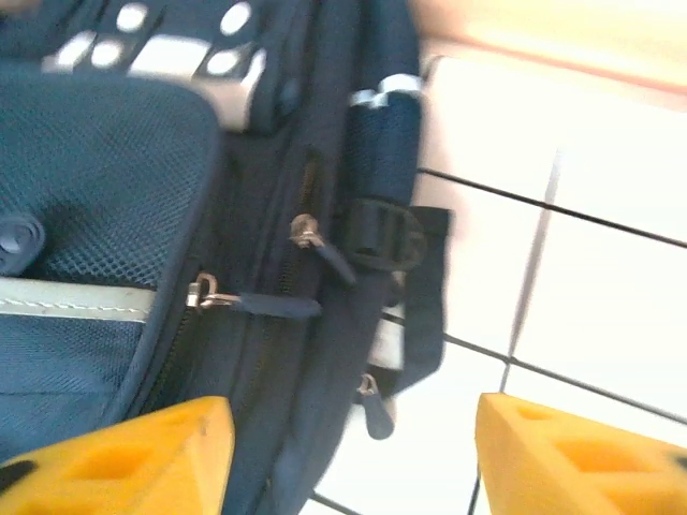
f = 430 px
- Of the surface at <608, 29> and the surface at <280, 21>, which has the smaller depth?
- The surface at <280, 21>.
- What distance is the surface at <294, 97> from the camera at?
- ~206 millimetres.
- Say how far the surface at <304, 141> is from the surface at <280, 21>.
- ~80 millimetres.
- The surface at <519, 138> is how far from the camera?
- ~281 millimetres.
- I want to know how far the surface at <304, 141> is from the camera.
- ~199 millimetres.
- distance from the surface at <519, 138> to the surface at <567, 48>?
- ~80 millimetres.
